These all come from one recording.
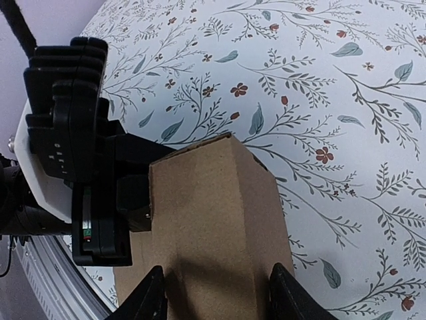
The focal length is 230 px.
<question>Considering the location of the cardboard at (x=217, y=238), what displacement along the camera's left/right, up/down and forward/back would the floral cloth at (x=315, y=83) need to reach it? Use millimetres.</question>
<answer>93 millimetres left / 103 millimetres down / 97 millimetres back</answer>
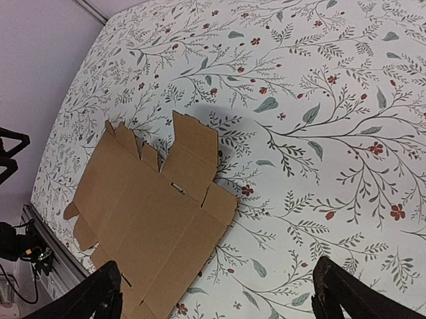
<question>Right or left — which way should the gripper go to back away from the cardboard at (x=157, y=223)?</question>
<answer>Right</answer>
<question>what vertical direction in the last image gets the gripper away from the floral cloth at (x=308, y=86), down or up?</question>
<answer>Down</answer>
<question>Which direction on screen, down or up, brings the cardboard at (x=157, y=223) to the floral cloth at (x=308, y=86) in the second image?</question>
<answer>Up</answer>
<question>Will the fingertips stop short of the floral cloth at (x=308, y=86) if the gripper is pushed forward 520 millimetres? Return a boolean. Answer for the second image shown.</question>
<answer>False</answer>
